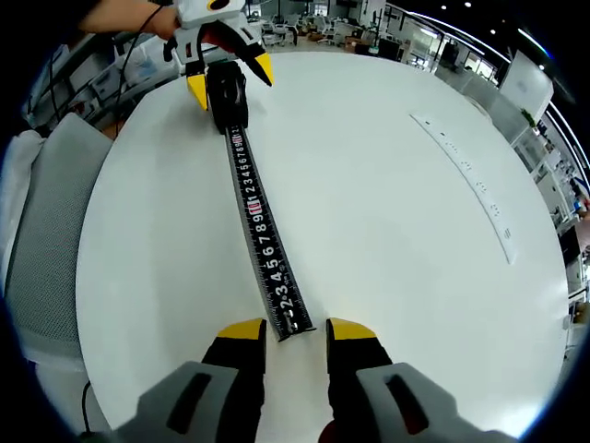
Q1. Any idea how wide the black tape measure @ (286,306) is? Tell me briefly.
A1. Best guess: 2.5 cm.

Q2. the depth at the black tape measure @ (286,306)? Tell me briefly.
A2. I'd say 12.0 cm.

